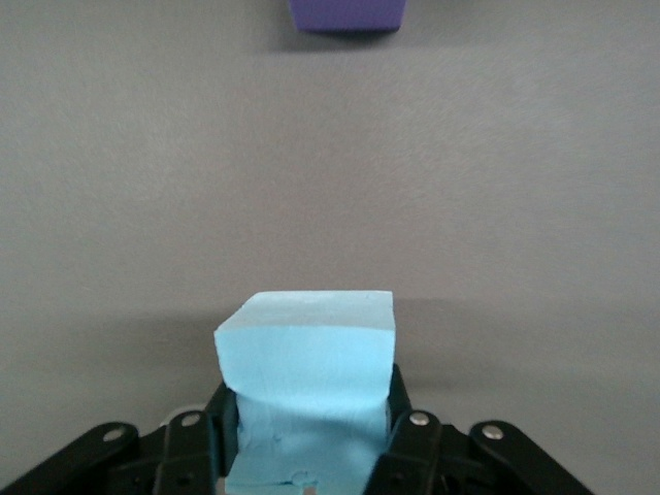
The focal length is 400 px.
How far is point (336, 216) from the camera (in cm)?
24.3
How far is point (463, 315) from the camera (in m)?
0.243
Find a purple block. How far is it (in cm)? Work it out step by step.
Location: (363, 18)
Edge pixels: (293, 15), (402, 15)
Span in pixels = 402 - 293 = 109 px
Physical span ≈ 6.1 cm
Distance from the camera = focal length * physical span / span in pixels = 400 * 6.1 / 109 = 22.4 cm
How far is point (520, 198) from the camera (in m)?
0.238
